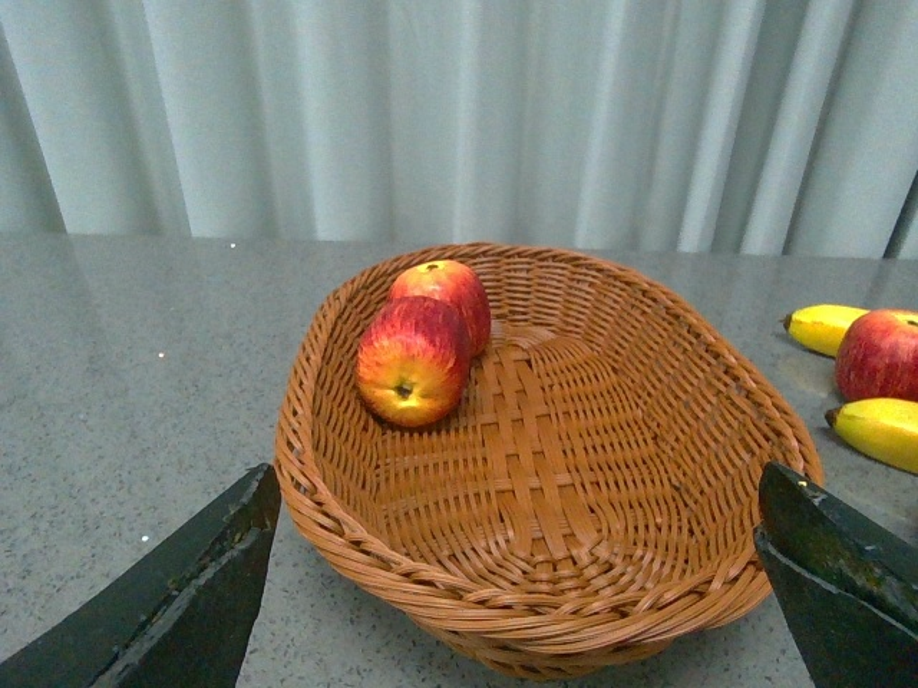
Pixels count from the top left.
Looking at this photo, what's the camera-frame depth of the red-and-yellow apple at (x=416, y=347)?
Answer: 304mm.
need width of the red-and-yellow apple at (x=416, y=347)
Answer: 62mm.
